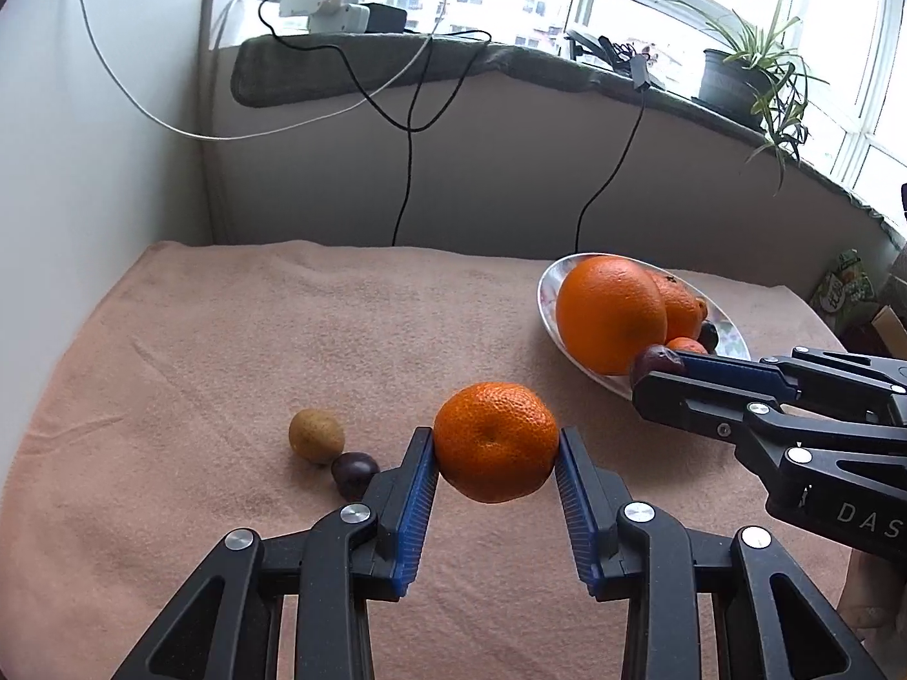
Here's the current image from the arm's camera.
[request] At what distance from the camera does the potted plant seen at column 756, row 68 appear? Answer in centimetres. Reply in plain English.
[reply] In camera coordinates, the potted plant seen at column 756, row 68 has a depth of 38.4 centimetres.
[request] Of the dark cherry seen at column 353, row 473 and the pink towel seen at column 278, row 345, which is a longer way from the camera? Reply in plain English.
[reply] Of the dark cherry seen at column 353, row 473 and the pink towel seen at column 278, row 345, the more remote from the camera is the pink towel.
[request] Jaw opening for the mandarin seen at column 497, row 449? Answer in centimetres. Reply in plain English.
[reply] The mandarin seen at column 497, row 449 is roughly 3.5 centimetres across.
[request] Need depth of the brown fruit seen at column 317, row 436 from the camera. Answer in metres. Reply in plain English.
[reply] From the lens, the brown fruit seen at column 317, row 436 is about 0.173 metres away.
